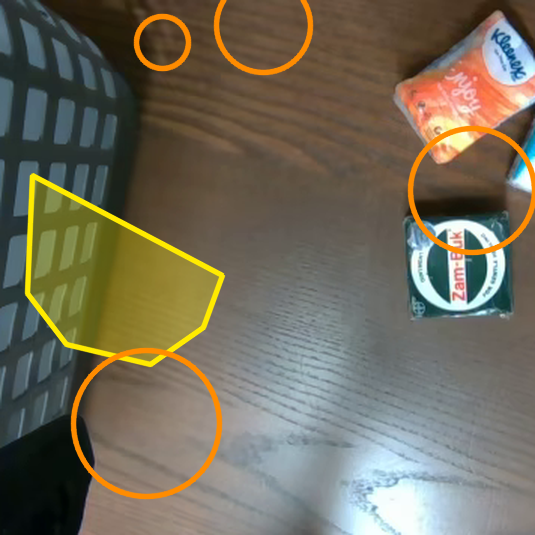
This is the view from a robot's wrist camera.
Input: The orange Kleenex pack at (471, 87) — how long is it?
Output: around 0.074 m
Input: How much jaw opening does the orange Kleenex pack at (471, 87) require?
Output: around 0.049 m
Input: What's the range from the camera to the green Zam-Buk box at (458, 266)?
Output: around 0.295 m
